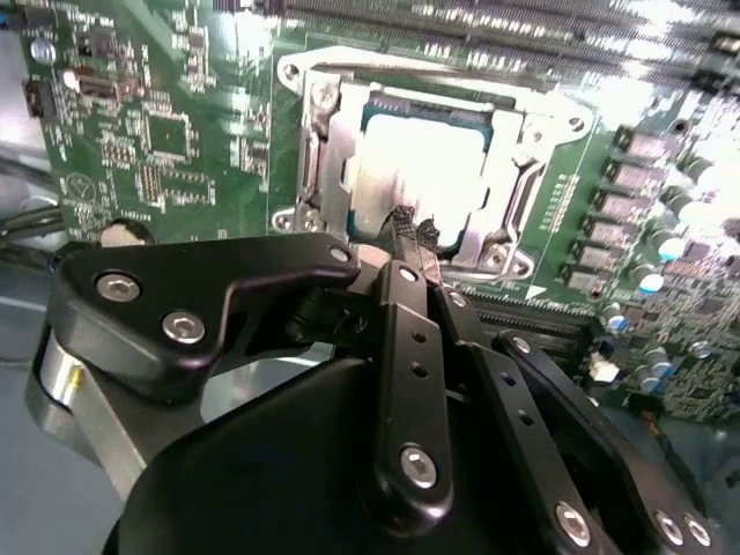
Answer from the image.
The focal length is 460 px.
The cpu cover near (509, 172) vs the spot at (93, 182): is the first one farther from the camera? (Y/N)
=> N.
The spot at (685, 384) vs the spot at (248, 118), which is nearer the lens? Use a full sentence.
=> Measured from the camera, the closer of the spot at (685, 384) and the spot at (248, 118) is the spot at (248, 118).
distance the spot at (52, 168) and the spot at (313, 256)
Use a full sentence.
=> A straight line from the spot at (52, 168) to the spot at (313, 256) would be 141mm long.
What is the depth value of the spot at (313, 256)? Use a full sentence.
=> The camera depth at the spot at (313, 256) is 107mm.
